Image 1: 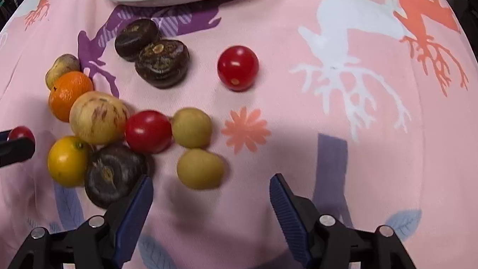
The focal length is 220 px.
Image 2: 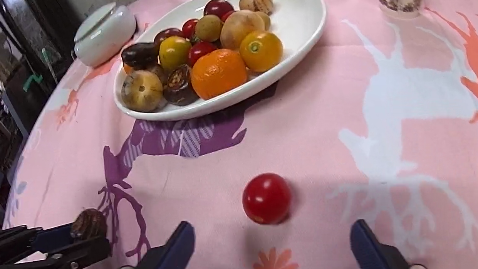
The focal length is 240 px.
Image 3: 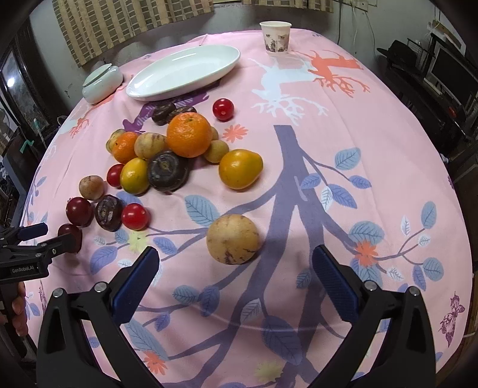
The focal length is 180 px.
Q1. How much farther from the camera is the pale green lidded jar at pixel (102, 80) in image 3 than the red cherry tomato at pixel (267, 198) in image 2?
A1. 19.4 centimeters

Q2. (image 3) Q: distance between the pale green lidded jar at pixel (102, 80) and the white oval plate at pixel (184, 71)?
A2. 25.2 centimeters

